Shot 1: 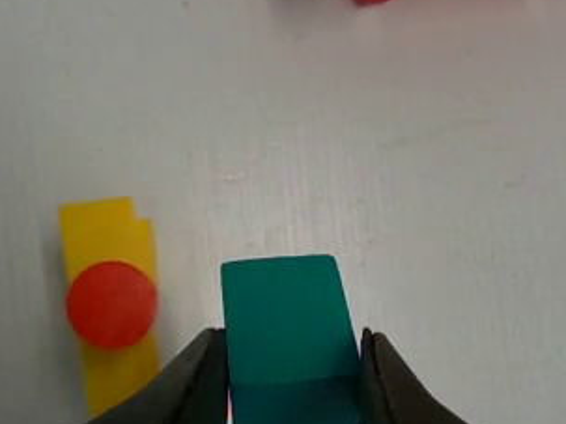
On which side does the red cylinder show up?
Left
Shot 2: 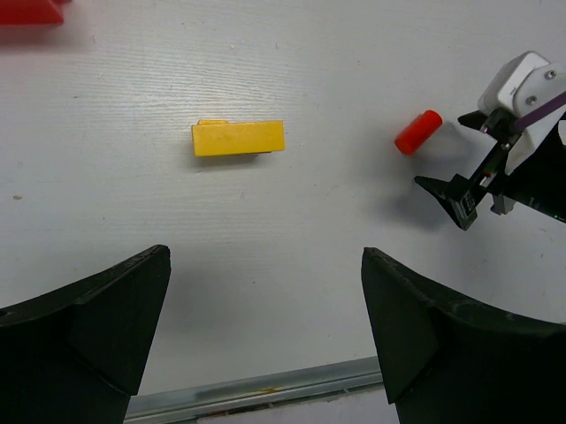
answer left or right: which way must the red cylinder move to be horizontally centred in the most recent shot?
Left
